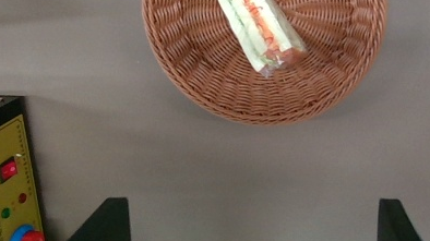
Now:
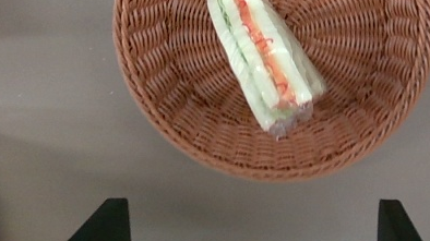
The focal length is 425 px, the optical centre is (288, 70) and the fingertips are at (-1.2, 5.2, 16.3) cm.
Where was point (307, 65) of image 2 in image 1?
[289, 28]
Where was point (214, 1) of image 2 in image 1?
out of view
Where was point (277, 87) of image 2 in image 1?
[266, 40]
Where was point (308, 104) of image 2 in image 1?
[288, 50]
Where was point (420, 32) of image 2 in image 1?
[375, 2]
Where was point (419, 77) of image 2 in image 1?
[376, 38]
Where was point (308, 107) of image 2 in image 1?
[288, 53]
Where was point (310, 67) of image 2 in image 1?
[292, 31]
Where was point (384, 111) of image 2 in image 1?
[351, 66]
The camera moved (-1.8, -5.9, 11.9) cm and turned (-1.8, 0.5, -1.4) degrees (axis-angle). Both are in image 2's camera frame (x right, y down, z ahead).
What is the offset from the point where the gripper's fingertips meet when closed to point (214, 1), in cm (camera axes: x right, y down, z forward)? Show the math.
Same point in image 1: out of view, so can't triangulate
Depth: about 39.1 cm
Right of the camera = (x - centre x) * depth / focal length = (214 - 288) * 39.1 / 425 = -6.8 cm
Down from the camera = (y - centre y) * depth / focal length = (1 - 70) * 39.1 / 425 = -6.3 cm
From the fingertips = (right, down, depth) - fingertips = (-6.8, -6.3, 39.1) - (-1.2, 5.2, 16.3) = (-5.6, -11.5, 22.8) cm
Between the fingers? no
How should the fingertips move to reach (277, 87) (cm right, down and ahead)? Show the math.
Same point in image 1: (266, 40)
Lens distortion: small
Corrected for the turn = (266, 40) rotated by (1.8, -0.5, 1.4) degrees = (263, 26)
Parallax in y = 26 - 87 = -61 px
Pixels from centre = 26 - 70 = -44 px
Depth = (focal length * move down - pixels from centre * move ahead) / parallax = (425 * (-5.9) - (-44) * 11.9) / (-61) = (-2507.5 - (-523.6)) / (-61) = -1983.9 / (-61) = 32.5 cm
Right of the camera = (x - centre x) * depth / focal length = (277 - 288) * 32.5 / 425 = -0.8 cm
Down from the camera = (y - centre y) * depth / focal length = (87 - 70) * 32.5 / 425 = 1.3 cm
From the fingertips = (right, down, depth) - fingertips = (-0.8, 1.3, 32.5) - (-1.2, 5.2, 16.3) = (0.4, -3.9, 16.2) cm
Between the fingers? no
